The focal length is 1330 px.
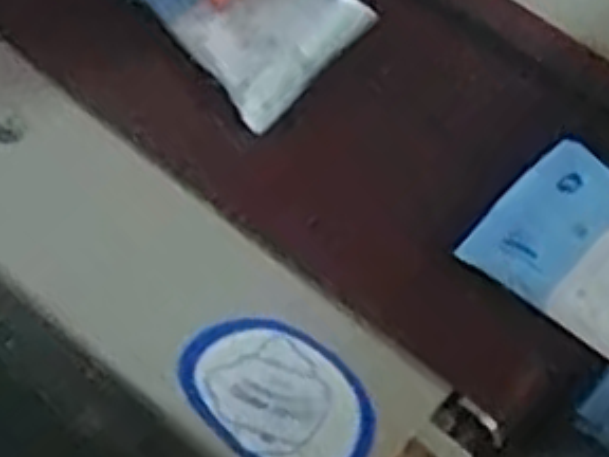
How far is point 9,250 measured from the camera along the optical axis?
678mm

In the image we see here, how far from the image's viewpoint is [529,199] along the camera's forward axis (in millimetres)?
643

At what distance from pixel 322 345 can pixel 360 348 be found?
0.059 feet

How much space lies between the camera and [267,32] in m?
0.696

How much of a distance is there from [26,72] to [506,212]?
0.883ft

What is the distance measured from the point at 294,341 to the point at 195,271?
6.4cm

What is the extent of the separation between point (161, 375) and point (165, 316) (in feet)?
0.104

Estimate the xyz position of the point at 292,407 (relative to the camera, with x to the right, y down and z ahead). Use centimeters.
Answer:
(-0.5, 8.3, 62.0)

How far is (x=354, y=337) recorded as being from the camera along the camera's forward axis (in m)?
0.635

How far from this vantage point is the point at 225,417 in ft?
2.036

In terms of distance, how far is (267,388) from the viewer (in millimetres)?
623

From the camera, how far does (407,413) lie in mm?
617

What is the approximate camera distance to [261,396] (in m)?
0.622

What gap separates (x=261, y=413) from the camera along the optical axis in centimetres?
62.0

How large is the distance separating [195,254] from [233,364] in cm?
6.4

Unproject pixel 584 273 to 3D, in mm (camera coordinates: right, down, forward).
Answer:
(133, 22, 624)

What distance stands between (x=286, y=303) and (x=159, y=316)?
0.203ft

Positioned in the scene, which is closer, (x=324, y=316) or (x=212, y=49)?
(x=324, y=316)

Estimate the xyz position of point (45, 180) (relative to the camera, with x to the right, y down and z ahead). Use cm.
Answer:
(-13.2, -2.5, 69.8)
